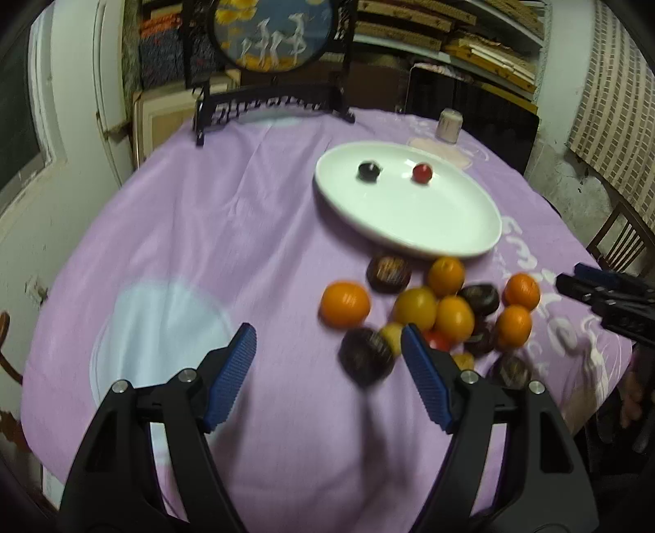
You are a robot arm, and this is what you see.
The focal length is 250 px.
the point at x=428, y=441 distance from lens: 12.8 cm
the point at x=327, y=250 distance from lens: 24.9 cm
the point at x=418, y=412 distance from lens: 14.5 cm
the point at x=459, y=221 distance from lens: 30.4 cm
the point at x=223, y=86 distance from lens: 95.5 cm
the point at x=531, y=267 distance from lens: 26.5 cm
